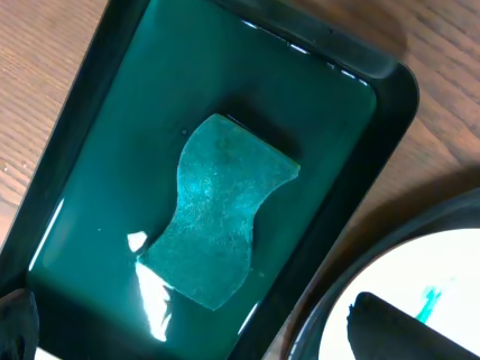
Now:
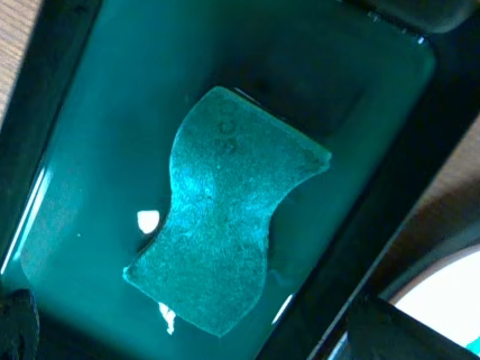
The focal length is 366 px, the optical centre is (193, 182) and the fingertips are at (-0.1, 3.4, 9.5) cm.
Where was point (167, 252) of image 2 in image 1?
[173, 241]
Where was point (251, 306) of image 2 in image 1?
[239, 286]
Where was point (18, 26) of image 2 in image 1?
[59, 63]
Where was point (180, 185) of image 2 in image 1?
[184, 188]
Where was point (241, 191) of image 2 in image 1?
[232, 192]
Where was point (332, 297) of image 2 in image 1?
[302, 277]
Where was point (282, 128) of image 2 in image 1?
[263, 146]
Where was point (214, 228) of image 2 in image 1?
[210, 222]
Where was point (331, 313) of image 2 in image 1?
[301, 289]
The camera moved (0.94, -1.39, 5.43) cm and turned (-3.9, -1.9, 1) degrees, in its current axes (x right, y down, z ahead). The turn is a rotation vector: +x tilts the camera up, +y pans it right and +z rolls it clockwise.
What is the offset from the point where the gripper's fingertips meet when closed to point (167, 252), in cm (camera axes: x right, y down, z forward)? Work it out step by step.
Match in image 1: (173, 241)
Lens distortion: small
Corrected for the turn = (173, 241) rotated by (3.9, 1.9, -1) degrees = (186, 216)
Disparity in y = 216 - 252 = -36 px
Pixels from centre = 216 - 182 = 34 px
Depth = (focal length * move down - pixels from centre * move ahead) / disparity = (366 * (-1.39) - 34 * 5.43) / (-36) = (-508.74 - 184.62) / (-36) = -693.36 / (-36) = 19.3 cm
Right of the camera = (x - centre x) * depth / focal length = (167 - 193) * 19.3 / 366 = -1.4 cm
Down from the camera = (y - centre y) * depth / focal length = (252 - 182) * 19.3 / 366 = 3.7 cm
From the fingertips = (right, down, depth) - fingertips = (-1.4, 3.7, 19.3) - (-0.1, 3.4, 9.5) = (-1.3, 0.3, 9.8) cm
Would the fingertips close on that exact spot? no
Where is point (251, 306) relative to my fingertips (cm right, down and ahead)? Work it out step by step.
Match in image 1: (239, 286)
Lens distortion: small
Corrected for the turn = (239, 286) rotated by (3.9, 1.9, -1) degrees = (252, 259)
Disparity in y = 259 - 306 = -47 px
Pixels from centre = 259 - 182 = 77 px
Depth = (focal length * move down - pixels from centre * move ahead) / disparity = (366 * (-1.39) - 77 * 5.43) / (-47) = (-508.74 - 418.11) / (-47) = -926.85 / (-47) = 19.7 cm
Right of the camera = (x - centre x) * depth / focal length = (251 - 193) * 19.7 / 366 = 3.1 cm
Down from the camera = (y - centre y) * depth / focal length = (306 - 182) * 19.7 / 366 = 6.7 cm
From the fingertips = (right, down, depth) - fingertips = (3.1, 6.7, 19.7) - (-0.1, 3.4, 9.5) = (3.2, 3.3, 10.2) cm
Would the fingertips close on that exact spot? no
